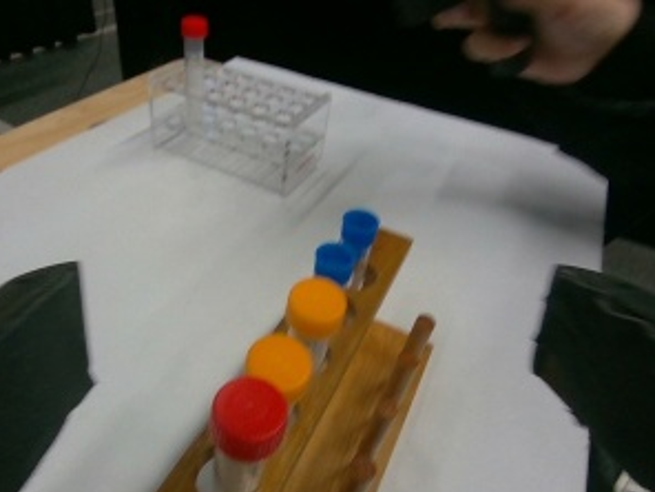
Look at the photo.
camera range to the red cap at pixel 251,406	12.9 centimetres.
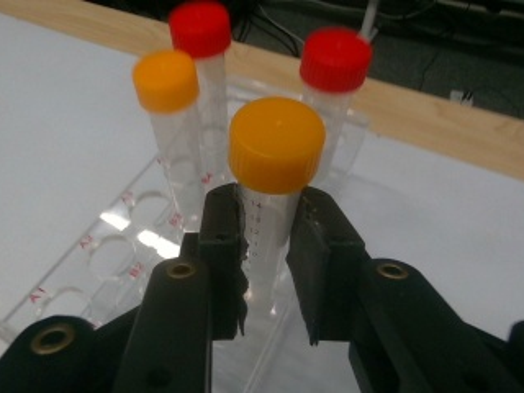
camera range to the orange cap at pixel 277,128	6.2 centimetres.
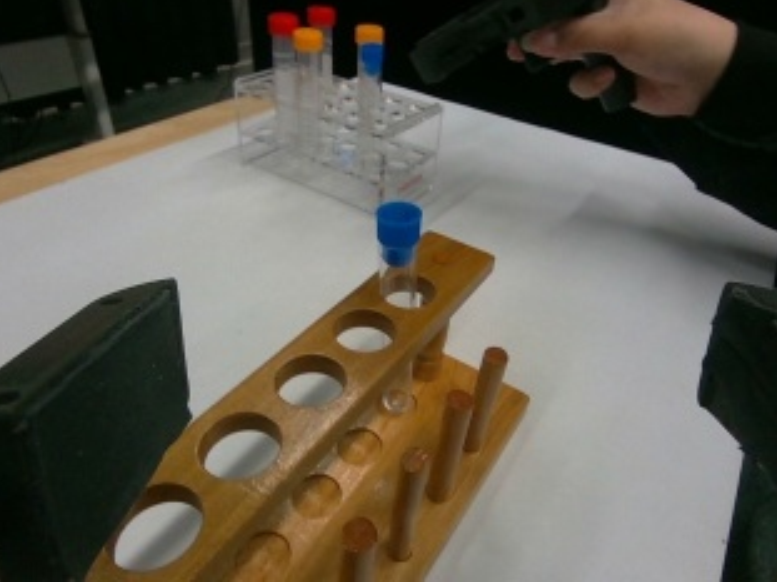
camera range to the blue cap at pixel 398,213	19.1 centimetres.
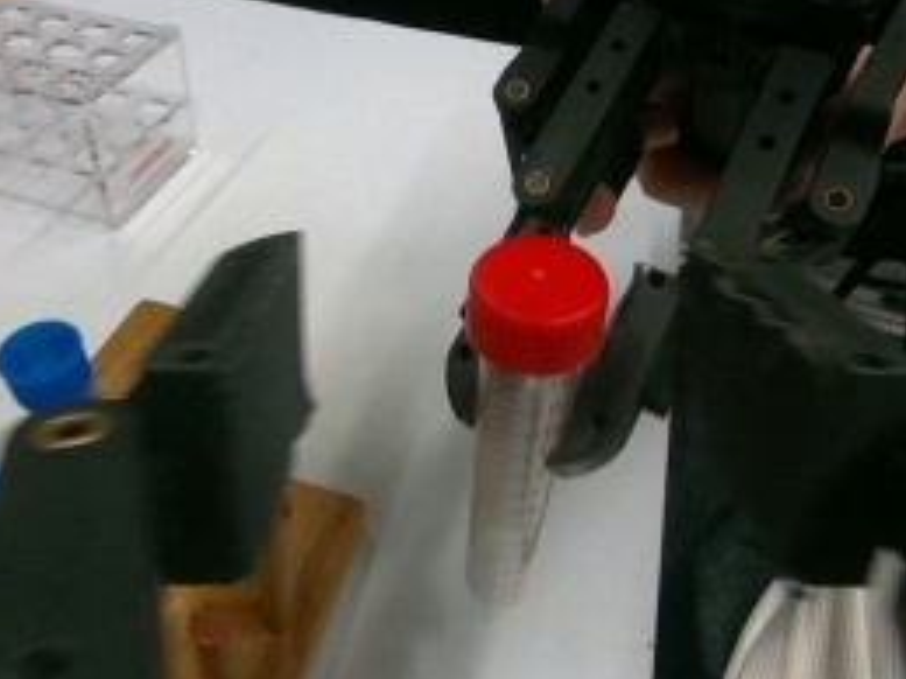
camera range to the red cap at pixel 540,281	11.2 centimetres.
